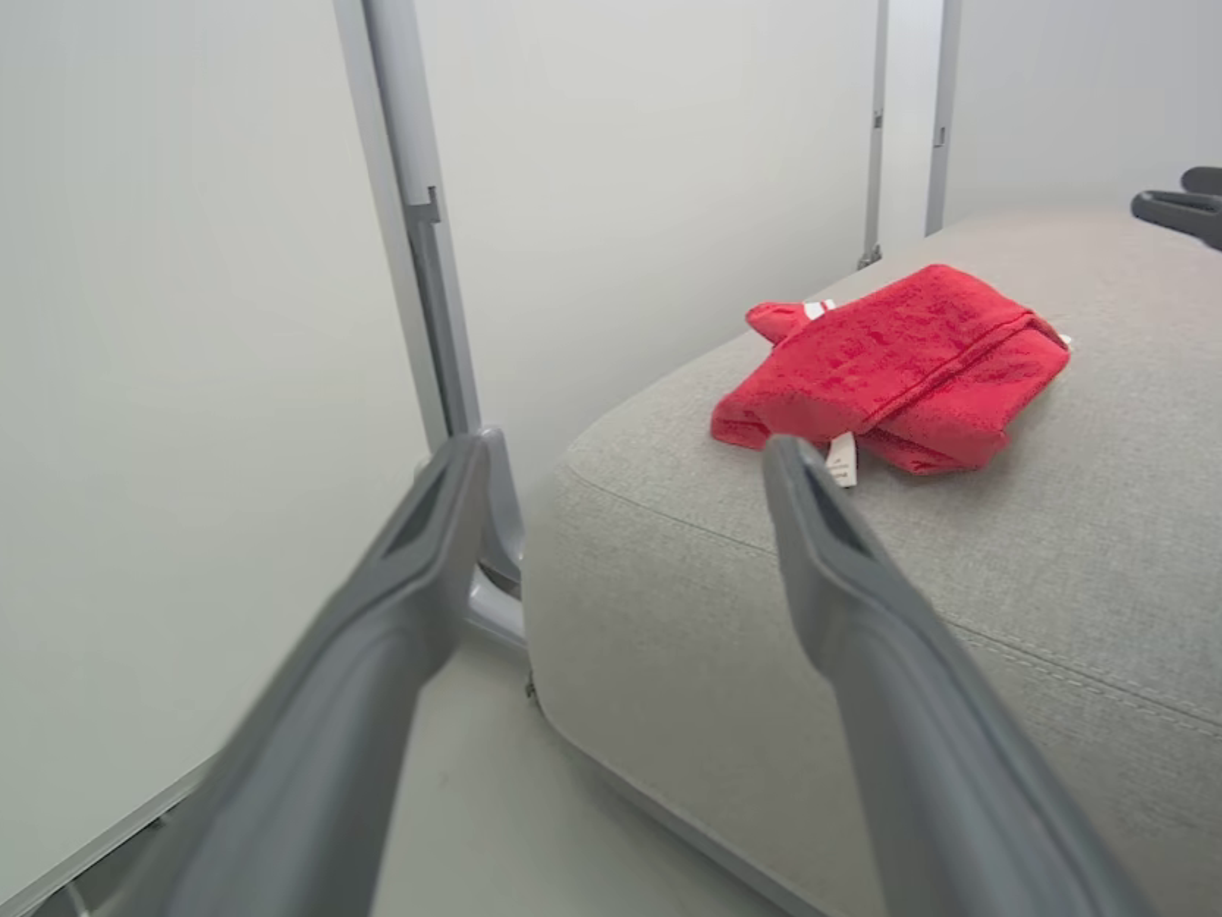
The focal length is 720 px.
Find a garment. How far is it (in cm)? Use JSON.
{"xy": [898, 363], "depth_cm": 38.2}
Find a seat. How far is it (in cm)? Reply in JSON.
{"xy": [1177, 517], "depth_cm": 35.4}
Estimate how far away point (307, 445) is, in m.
0.647
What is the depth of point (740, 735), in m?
0.423
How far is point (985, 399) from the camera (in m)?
0.365
